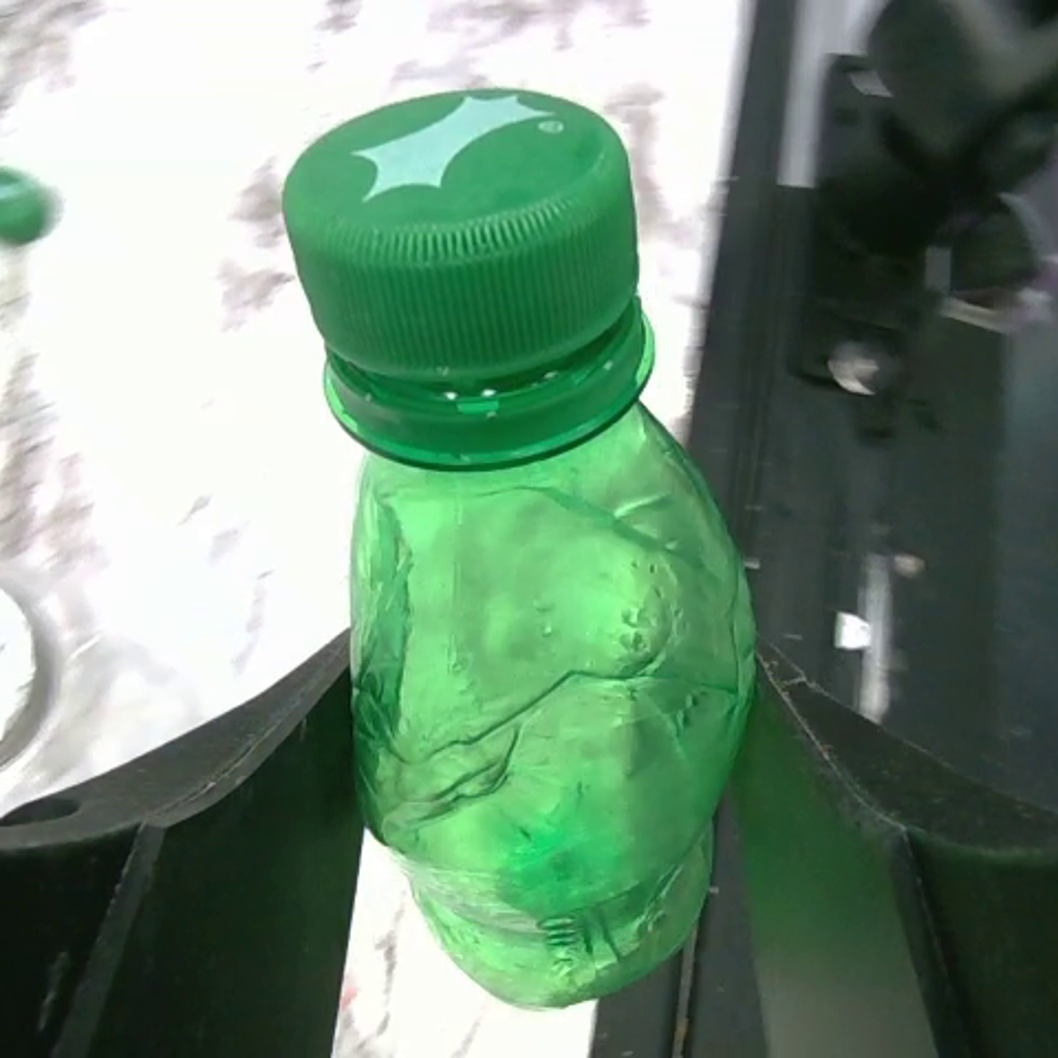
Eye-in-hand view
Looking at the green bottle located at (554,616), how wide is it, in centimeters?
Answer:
4.6 centimeters.
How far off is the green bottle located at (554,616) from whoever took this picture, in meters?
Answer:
0.095 meters.
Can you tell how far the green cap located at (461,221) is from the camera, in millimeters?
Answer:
63 millimeters.
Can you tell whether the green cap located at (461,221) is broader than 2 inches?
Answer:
No.
